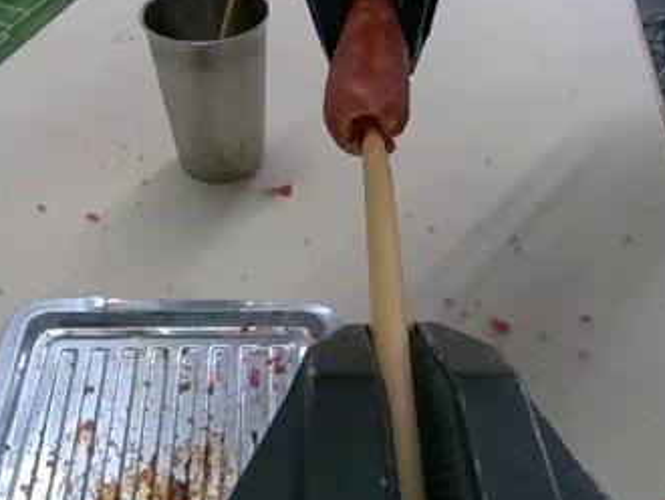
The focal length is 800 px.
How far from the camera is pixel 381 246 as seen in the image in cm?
10.7

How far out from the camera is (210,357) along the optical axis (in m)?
0.311

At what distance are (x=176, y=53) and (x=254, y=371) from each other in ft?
0.481

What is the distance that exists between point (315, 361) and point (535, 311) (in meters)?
0.271

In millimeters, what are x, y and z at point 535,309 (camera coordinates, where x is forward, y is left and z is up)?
(336, -85, -25)

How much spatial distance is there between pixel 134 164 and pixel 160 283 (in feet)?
0.315

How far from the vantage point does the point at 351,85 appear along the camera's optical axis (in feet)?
0.456

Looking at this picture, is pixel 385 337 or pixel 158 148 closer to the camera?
pixel 385 337

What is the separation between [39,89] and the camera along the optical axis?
1.566ft

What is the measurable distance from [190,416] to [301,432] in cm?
22.9

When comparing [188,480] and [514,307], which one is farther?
[514,307]

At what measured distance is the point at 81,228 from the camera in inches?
14.98

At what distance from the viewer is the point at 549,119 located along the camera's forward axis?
45.0 cm

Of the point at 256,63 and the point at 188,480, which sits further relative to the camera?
the point at 256,63

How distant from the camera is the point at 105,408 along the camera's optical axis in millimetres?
291

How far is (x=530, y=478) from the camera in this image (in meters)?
0.064

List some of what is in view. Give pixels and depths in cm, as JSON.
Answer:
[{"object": "metal cup", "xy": [210, 83], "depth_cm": 36.4}, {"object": "wooden skewer", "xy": [389, 319], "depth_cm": 9.2}]

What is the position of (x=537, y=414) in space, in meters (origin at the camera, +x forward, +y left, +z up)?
(0.071, -0.018, -0.015)
